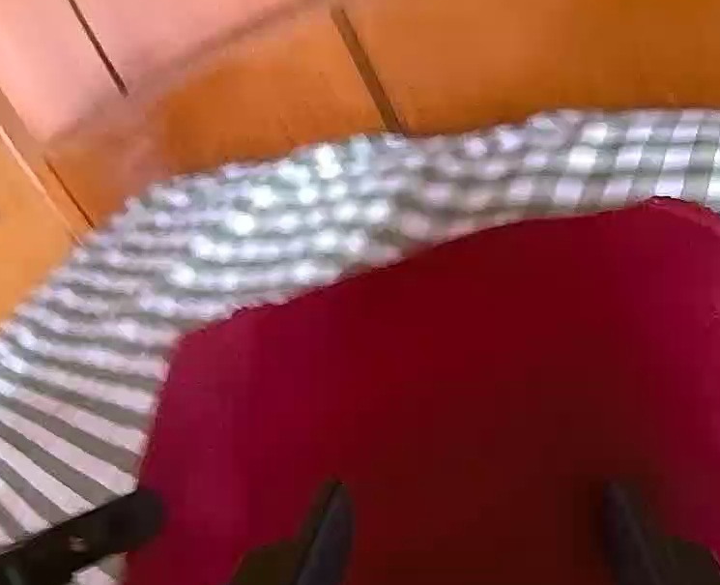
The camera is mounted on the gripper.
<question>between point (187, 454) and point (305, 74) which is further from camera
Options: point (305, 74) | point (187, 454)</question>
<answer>point (305, 74)</answer>
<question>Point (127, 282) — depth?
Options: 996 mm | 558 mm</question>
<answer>558 mm</answer>
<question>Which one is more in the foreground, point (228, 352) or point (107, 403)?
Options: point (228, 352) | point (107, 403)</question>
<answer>point (228, 352)</answer>
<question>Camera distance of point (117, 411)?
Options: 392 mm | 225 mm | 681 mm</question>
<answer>392 mm</answer>
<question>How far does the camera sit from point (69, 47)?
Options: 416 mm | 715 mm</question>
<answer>715 mm</answer>
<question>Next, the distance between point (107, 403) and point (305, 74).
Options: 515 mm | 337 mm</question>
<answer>337 mm</answer>
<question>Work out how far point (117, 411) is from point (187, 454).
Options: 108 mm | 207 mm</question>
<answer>207 mm</answer>
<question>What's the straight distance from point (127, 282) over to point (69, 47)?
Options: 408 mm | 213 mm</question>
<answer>408 mm</answer>
